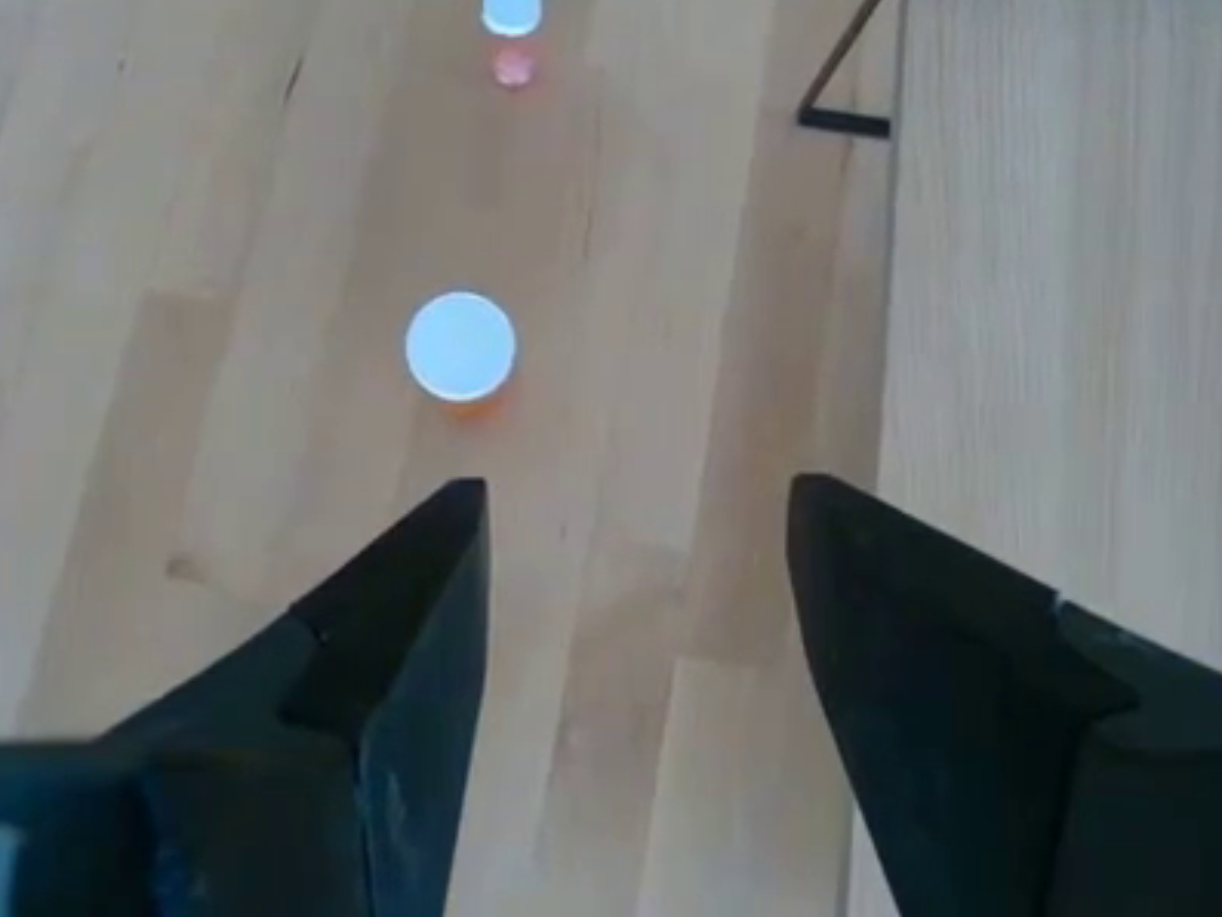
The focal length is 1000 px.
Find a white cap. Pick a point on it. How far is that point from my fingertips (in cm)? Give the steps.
Where the fingertips would meet: pixel (647, 535), depth ≈ 10.9 cm
White cap: pixel (457, 333), depth ≈ 41.9 cm
Ahead = object depth − fingertip depth = 41.9 − 10.9 = 31.0 cm
Right of the fingertips ≈ -4.9 cm
Down from the fingertips ≈ -3.2 cm
Total distance = √(ahead² + right² + down²) = √(31.0² + (-4.9)² + (-3.2)²) = 31.5 cm
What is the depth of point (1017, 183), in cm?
35.3
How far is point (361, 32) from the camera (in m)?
0.522
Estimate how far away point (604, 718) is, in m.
0.446
